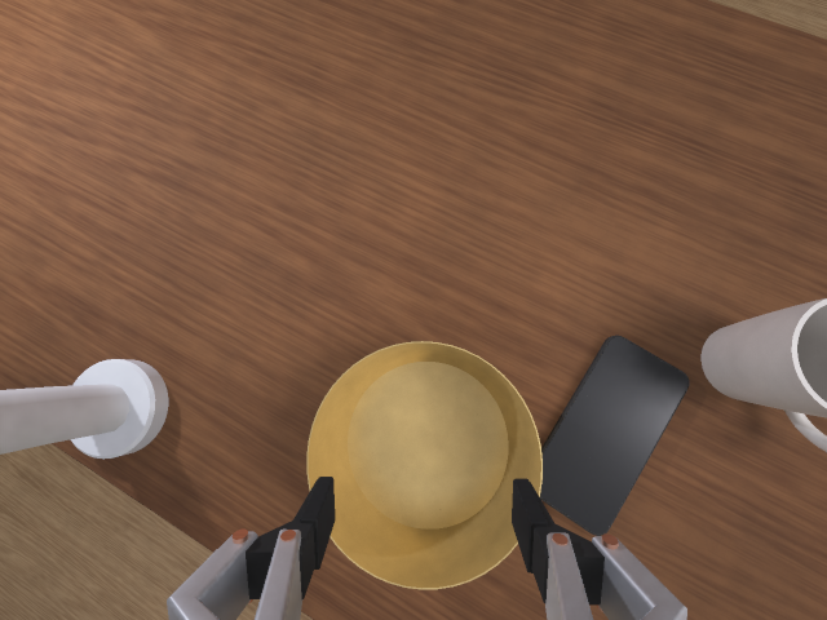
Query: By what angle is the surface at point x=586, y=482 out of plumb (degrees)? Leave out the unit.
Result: 90
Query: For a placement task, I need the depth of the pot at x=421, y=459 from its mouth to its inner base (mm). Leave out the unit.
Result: 68
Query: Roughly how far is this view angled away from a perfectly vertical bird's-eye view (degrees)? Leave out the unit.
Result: 10
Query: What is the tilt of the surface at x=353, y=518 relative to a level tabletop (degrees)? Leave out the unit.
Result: 79
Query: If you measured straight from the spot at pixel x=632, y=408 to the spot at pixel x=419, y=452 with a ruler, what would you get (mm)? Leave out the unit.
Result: 185
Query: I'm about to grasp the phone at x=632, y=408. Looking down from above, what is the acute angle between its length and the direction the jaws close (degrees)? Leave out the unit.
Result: 57
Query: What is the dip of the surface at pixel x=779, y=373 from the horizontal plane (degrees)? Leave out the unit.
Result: 88
